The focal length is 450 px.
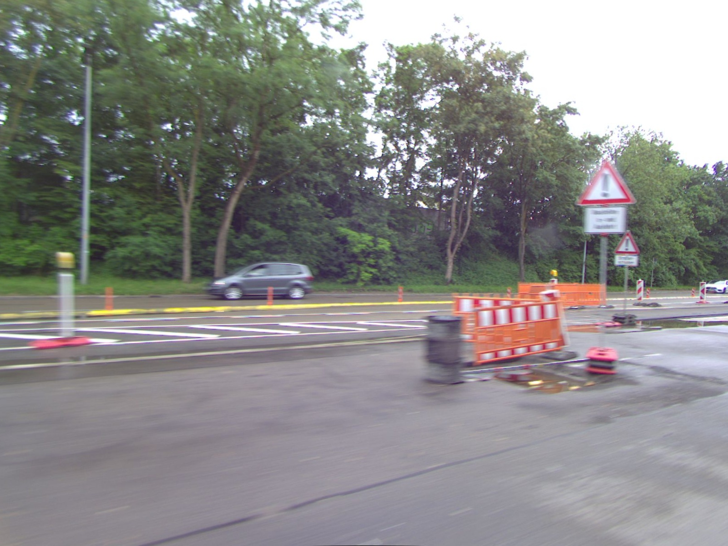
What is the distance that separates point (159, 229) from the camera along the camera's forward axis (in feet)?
76.1

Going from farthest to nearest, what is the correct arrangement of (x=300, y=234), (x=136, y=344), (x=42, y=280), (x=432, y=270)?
1. (x=432, y=270)
2. (x=300, y=234)
3. (x=42, y=280)
4. (x=136, y=344)

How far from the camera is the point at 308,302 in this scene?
56.1 feet

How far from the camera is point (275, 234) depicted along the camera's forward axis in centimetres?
2462

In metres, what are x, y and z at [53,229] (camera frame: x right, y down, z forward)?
(-14.15, -1.93, 20.67)

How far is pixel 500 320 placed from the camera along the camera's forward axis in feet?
26.1

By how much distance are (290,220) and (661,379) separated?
2032 centimetres

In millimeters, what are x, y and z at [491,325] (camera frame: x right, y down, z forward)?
(2224, 882, 7802)

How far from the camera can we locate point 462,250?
34827 mm

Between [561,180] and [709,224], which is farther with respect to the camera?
[709,224]

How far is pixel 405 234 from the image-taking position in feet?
109

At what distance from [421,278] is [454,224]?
24.6ft

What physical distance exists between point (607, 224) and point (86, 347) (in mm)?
9072

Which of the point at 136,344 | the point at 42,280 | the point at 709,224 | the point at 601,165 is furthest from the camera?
the point at 709,224

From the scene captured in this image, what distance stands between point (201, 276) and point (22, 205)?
396 inches

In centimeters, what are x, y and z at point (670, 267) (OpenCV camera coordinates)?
(3593, -57, 5196)

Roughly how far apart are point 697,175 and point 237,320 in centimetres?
6596

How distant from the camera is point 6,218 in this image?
20.6m

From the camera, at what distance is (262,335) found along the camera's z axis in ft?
31.1

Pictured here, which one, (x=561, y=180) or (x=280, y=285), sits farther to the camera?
(x=561, y=180)

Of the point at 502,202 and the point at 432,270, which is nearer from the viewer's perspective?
the point at 432,270

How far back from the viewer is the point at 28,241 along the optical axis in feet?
68.5

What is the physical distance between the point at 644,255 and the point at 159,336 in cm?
5179
